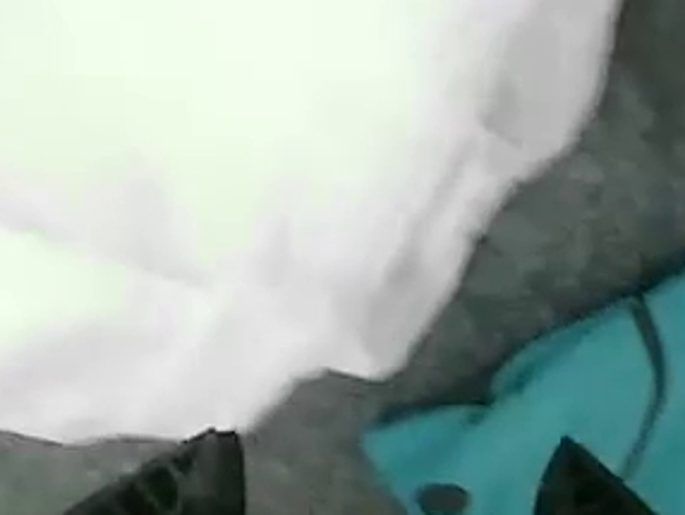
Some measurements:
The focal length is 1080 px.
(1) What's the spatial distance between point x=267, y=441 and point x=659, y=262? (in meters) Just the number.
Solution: 0.086
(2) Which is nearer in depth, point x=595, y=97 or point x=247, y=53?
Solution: point x=247, y=53
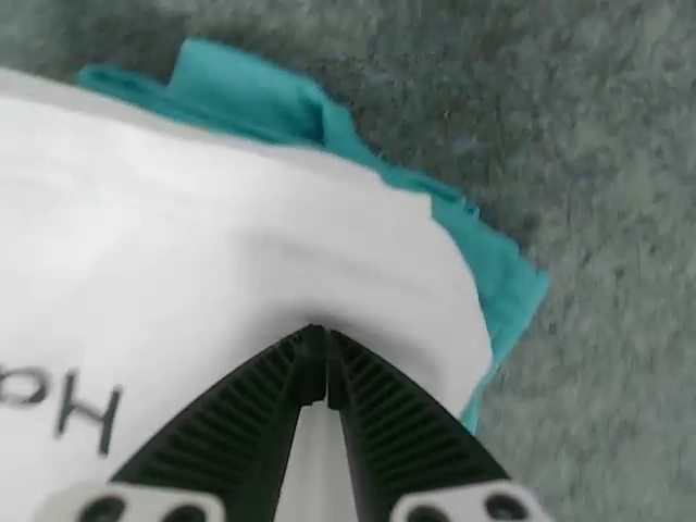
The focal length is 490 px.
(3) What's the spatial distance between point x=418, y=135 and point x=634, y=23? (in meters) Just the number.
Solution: 0.090
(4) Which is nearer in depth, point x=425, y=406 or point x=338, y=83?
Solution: point x=425, y=406
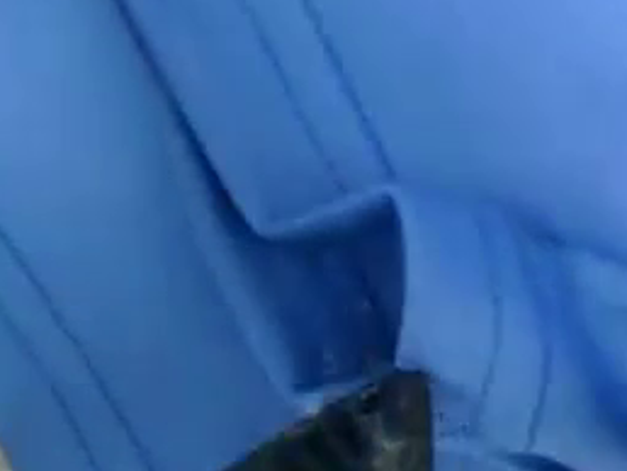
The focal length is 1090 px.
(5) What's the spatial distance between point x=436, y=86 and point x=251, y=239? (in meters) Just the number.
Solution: 0.030
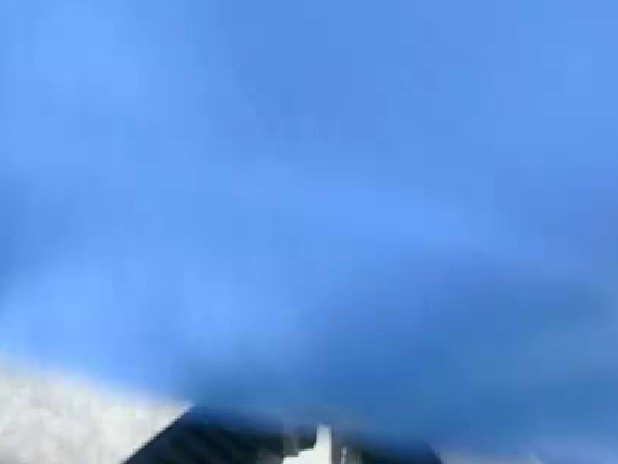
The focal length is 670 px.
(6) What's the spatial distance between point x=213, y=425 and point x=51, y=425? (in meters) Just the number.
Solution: 0.094
